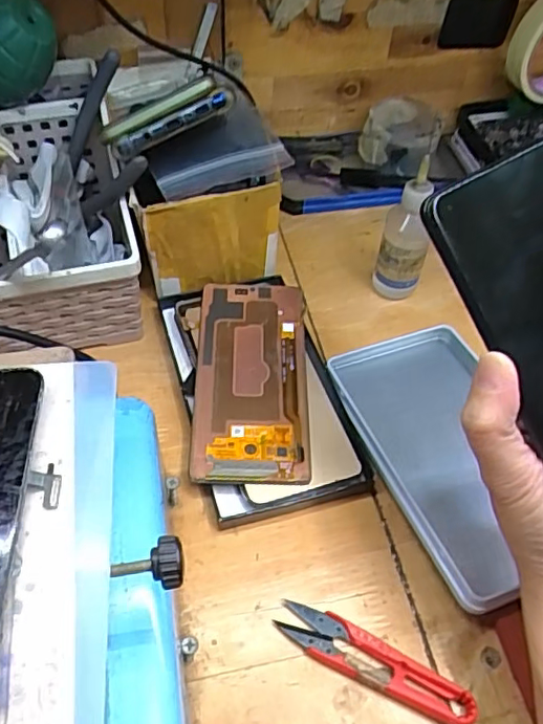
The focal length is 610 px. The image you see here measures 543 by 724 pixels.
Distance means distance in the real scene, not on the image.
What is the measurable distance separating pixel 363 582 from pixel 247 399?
127 millimetres

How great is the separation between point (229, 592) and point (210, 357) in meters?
0.148

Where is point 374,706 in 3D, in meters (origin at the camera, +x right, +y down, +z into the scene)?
(0.051, 0.169, 0.293)

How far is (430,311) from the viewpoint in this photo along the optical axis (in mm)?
457

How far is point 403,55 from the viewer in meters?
0.508

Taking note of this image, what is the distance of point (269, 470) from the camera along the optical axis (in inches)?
13.87

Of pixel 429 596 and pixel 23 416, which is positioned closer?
pixel 23 416

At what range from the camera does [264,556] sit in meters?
0.337

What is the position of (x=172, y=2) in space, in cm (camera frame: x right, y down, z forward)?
(-7.2, -26.2, 44.8)

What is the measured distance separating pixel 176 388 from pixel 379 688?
21.6 centimetres

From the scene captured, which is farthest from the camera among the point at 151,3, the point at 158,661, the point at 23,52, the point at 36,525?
the point at 151,3

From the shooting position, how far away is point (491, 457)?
23.3 centimetres

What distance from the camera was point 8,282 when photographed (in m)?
0.355

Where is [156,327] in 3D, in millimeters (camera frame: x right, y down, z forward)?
(-84, -25, 439)

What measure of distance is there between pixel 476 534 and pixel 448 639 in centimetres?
5.7

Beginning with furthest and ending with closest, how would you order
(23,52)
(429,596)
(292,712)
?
(23,52) → (429,596) → (292,712)

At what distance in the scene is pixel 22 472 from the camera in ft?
0.688

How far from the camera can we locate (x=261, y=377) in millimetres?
391

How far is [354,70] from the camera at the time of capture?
51.2 cm

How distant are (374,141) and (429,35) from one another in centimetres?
8.9

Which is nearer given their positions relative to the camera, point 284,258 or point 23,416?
point 23,416

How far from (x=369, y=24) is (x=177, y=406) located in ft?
1.099
